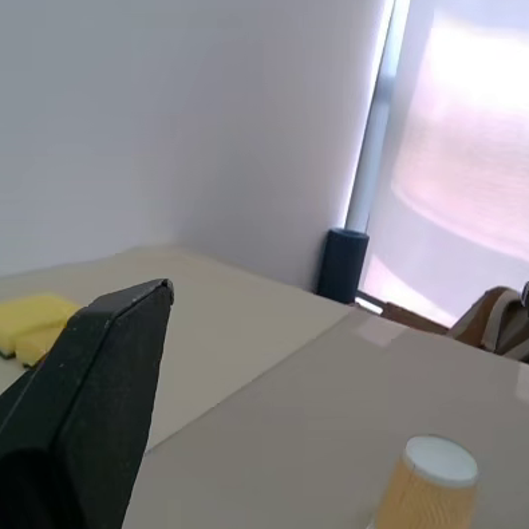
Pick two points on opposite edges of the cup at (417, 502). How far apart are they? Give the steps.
True size ≈ 5.7 cm
Edges: (385, 490), (469, 523)
Size in the image = sqrt((469 - 385)^2 + (523 - 490)^2) = 90 px
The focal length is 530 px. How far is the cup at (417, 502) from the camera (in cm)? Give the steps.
Depth = focal length * true size / size in the image = 530 * 5.7 / 90 = 33.6 cm
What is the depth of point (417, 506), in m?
0.340
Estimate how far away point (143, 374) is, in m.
0.086
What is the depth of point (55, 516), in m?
0.063
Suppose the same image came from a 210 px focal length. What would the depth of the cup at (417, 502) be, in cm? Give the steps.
Depth = focal length * true size / size in the image = 210 * 5.7 / 90 = 13.3 cm
